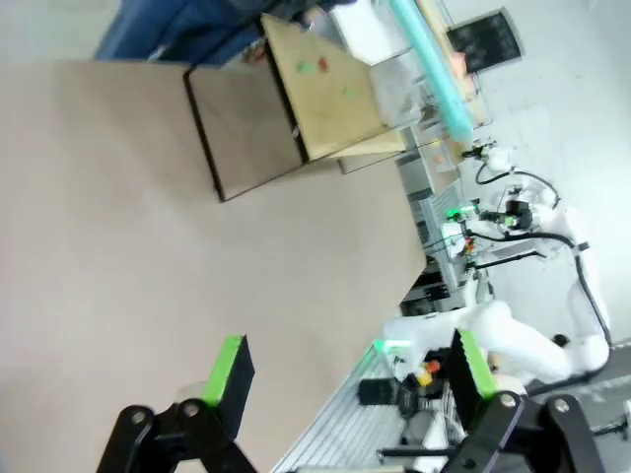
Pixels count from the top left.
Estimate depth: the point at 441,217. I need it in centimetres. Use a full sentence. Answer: Relative to the camera, the point at 441,217 sits at a depth of 209.8 cm.
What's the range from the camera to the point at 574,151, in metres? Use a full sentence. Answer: Along the camera's viewing axis, the point at 574,151 is 2.759 m out.
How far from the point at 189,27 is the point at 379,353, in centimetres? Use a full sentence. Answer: The vector from the point at 379,353 to the point at 189,27 has a length of 103.0 cm.
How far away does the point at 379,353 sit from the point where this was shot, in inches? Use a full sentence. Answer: The point at 379,353 is at a depth of 41.9 in.
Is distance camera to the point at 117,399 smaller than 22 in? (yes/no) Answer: Yes.
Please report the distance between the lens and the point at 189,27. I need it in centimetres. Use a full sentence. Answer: The distance between the lens and the point at 189,27 is 64.8 cm.
